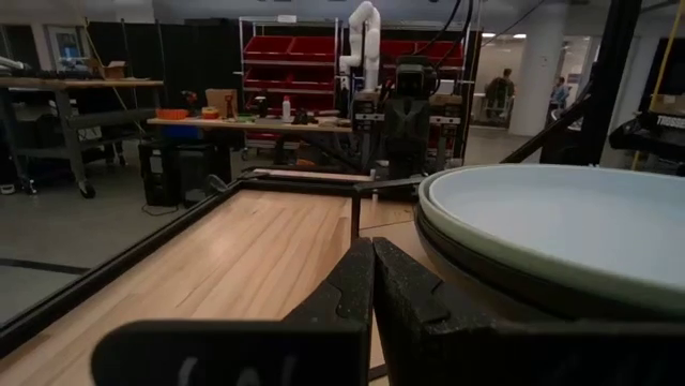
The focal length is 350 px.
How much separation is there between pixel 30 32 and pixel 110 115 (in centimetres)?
198.2

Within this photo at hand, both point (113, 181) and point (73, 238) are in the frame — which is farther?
point (113, 181)

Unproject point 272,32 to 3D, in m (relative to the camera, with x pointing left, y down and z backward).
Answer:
(0.960, -2.182, -4.601)

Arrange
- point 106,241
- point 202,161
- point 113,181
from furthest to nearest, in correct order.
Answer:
point 113,181
point 202,161
point 106,241

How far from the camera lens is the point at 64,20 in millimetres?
4317

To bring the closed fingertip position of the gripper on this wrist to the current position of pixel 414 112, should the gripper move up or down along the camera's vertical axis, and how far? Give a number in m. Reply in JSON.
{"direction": "up", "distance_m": 0.152}

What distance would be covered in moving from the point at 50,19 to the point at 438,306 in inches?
237.39

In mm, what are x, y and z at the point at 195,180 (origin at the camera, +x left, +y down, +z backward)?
(1345, -144, -3119)

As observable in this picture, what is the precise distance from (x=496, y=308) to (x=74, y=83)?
13.266 ft

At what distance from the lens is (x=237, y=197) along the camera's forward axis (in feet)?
2.495

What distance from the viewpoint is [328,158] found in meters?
2.871

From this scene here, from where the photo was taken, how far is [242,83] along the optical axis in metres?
4.540

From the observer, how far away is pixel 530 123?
509.2 centimetres

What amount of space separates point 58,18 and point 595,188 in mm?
5959

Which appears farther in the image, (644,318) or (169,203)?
(169,203)

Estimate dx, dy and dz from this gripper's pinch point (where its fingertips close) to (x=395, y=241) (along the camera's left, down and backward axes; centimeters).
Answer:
(-7.4, 5.5, -46.3)

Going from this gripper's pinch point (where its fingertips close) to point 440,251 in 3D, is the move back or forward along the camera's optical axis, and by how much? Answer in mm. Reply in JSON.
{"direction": "forward", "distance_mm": 45}

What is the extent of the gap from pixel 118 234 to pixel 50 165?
172.9cm

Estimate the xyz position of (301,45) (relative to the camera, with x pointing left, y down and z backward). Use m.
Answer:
(0.551, -1.927, -4.415)

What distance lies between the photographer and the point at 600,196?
24.9 centimetres

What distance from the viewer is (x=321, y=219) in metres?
0.655

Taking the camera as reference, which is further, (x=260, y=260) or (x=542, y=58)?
(x=542, y=58)

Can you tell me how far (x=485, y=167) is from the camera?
0.263 meters

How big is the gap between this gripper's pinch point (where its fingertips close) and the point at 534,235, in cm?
16.4

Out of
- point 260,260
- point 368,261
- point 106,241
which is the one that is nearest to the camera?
point 368,261

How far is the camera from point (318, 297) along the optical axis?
0.223ft

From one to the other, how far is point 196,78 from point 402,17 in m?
2.759
